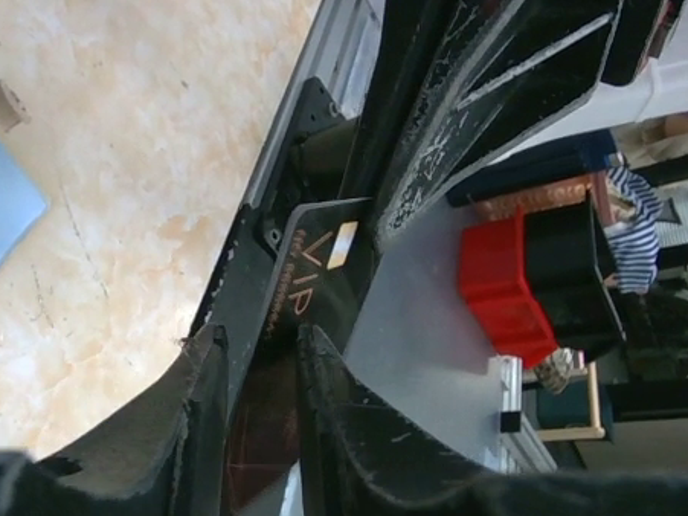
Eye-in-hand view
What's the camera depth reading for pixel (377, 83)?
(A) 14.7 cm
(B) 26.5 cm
A
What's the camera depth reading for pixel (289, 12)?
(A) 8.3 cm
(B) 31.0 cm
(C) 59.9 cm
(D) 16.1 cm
C
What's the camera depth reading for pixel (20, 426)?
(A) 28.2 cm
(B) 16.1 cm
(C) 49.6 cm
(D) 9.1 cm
A
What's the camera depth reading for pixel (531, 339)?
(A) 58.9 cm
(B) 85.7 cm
B
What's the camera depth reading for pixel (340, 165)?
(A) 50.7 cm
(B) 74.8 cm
A
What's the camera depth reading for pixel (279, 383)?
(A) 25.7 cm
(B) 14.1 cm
B
